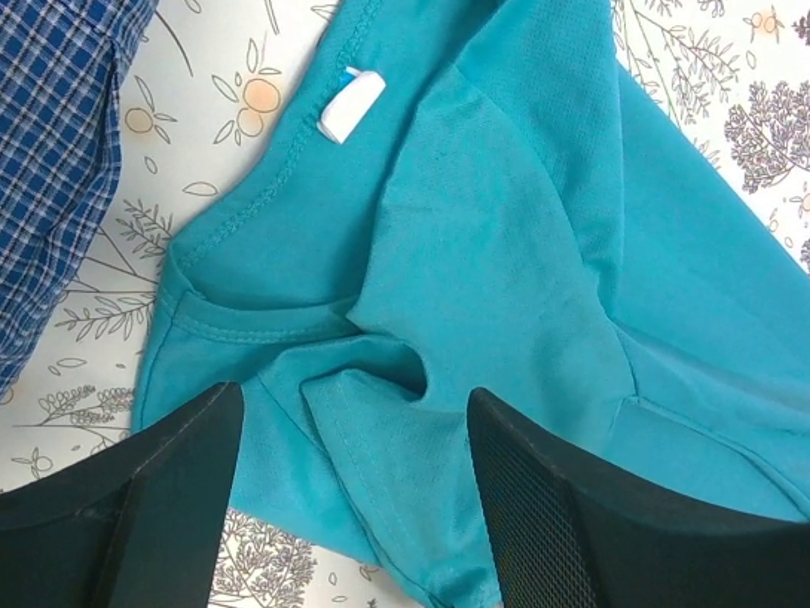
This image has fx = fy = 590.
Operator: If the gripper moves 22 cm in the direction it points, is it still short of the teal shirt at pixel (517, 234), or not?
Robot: no
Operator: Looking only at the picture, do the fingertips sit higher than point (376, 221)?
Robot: no
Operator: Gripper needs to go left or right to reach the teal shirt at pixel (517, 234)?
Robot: right
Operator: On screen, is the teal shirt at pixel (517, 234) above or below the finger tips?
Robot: above
